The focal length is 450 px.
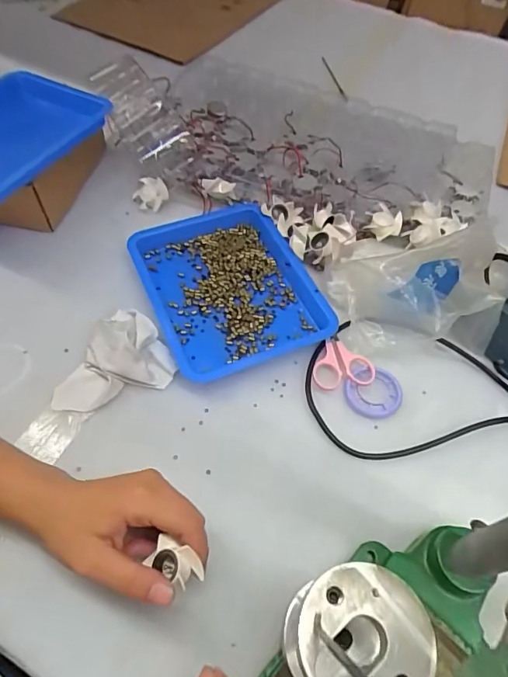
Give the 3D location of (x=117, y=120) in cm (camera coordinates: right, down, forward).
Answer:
(-18.4, -29.3, 61.1)

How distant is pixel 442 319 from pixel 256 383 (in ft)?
0.664

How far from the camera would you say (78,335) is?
18.73 inches

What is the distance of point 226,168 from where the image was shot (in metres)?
0.616

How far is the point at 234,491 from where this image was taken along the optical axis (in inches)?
15.83

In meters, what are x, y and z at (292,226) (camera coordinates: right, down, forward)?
(0.046, -0.134, 0.542)

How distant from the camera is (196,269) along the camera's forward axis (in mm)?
539

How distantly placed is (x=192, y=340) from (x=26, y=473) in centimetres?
20.2

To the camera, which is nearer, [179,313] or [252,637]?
[252,637]

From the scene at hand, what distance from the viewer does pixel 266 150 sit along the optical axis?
625 mm

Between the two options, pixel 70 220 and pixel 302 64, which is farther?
pixel 302 64

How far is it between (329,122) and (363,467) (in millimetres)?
590

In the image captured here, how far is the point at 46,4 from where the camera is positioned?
0.915 meters

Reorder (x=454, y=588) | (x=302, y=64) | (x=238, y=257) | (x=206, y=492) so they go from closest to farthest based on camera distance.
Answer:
(x=454, y=588) < (x=206, y=492) < (x=238, y=257) < (x=302, y=64)

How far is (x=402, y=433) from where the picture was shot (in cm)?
43.5

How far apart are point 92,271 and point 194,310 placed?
13.9 cm

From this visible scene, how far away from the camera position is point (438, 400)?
459 mm

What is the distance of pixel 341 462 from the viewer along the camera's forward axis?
0.419 m

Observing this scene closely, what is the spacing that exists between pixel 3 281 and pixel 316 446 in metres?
0.398

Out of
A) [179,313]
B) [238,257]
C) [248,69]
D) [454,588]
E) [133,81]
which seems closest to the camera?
[454,588]

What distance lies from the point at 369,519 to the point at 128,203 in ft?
1.558

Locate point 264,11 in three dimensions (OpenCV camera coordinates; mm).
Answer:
(22, -701, 971)

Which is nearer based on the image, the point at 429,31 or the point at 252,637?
the point at 252,637
